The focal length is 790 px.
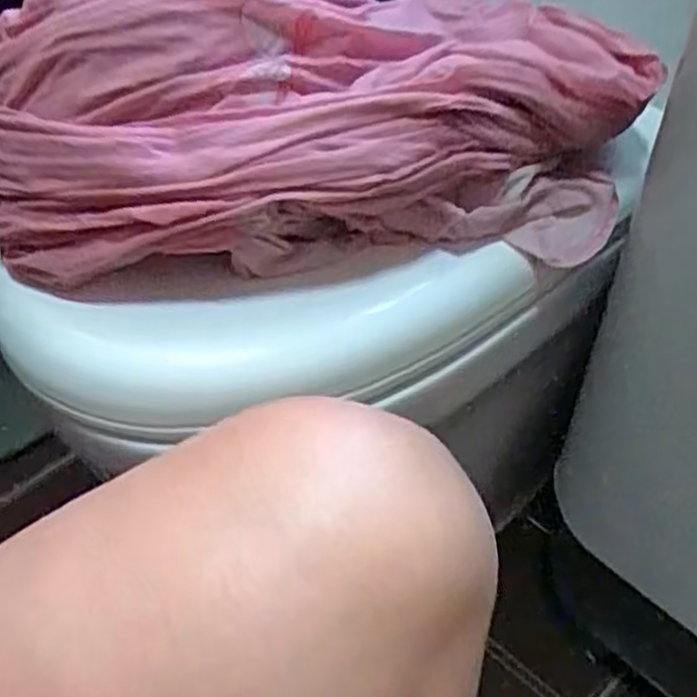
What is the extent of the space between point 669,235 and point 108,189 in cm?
34.4

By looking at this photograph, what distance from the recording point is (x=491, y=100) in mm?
422

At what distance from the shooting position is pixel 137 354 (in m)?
0.431

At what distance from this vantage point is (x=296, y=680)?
264 mm

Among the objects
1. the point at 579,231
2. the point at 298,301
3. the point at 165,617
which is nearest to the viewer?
the point at 165,617

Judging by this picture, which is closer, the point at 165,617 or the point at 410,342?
the point at 165,617

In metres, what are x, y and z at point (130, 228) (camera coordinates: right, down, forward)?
(-0.111, -0.061, 0.399)

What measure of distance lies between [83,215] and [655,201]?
34.0 centimetres

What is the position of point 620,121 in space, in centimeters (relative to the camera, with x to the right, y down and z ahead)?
(16.1, -13.3, 48.1)

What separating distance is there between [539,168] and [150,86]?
224mm

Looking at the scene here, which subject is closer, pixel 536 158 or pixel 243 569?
pixel 243 569

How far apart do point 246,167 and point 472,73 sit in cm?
13.2

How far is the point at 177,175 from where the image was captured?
0.392m

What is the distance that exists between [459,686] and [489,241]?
0.852ft

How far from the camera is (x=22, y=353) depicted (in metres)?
0.458

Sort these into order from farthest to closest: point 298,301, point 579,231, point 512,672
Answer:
point 512,672 > point 579,231 > point 298,301

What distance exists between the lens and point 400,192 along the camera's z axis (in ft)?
1.360

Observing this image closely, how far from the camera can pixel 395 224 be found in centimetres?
45.2

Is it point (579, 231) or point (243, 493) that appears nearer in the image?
point (243, 493)

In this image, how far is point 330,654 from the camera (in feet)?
0.870

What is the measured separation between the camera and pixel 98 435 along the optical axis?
45.1cm

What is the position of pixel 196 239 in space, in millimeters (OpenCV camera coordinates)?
(-77, -55, 399)

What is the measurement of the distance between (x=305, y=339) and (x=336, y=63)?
149 millimetres
